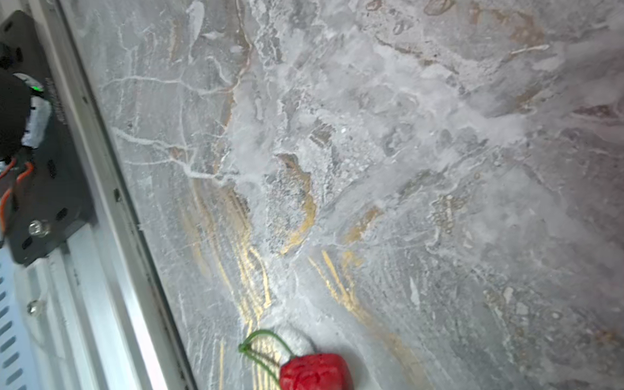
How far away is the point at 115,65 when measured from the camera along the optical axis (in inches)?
10.28

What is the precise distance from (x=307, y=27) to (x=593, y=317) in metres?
0.193

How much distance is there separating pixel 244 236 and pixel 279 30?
0.118 metres

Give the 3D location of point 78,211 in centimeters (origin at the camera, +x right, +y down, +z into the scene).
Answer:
(-15.6, 1.1, 23.1)

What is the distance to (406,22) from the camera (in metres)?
0.198

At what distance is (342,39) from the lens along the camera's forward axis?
207mm

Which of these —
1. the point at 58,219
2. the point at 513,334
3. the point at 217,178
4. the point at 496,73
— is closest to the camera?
the point at 513,334

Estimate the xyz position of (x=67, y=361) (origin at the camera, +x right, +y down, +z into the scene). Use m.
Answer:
(-0.157, 0.101, 0.216)

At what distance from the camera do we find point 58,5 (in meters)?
0.301

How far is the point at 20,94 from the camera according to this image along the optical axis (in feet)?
0.788

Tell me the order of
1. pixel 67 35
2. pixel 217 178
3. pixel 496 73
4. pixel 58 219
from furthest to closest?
pixel 67 35, pixel 58 219, pixel 217 178, pixel 496 73

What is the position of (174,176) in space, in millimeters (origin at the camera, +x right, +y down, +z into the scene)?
(-87, -10, 223)

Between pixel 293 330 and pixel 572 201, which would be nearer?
pixel 572 201

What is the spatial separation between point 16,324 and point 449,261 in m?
0.284

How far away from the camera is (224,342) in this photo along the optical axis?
18.8 centimetres

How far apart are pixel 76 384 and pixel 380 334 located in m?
0.191

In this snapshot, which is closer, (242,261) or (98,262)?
(242,261)

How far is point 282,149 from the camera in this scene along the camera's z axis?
8.00 inches

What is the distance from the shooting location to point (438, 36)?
19.0cm

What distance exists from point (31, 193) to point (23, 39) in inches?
5.12

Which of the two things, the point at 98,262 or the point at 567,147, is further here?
the point at 98,262

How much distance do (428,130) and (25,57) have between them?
0.311 meters

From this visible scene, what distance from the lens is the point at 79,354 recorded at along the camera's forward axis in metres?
0.215
